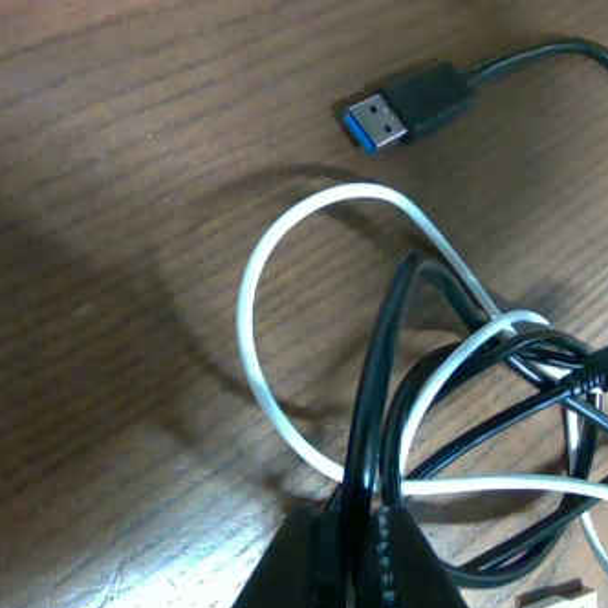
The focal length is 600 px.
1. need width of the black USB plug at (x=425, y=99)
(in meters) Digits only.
0.016
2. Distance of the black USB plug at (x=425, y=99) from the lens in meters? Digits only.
0.163
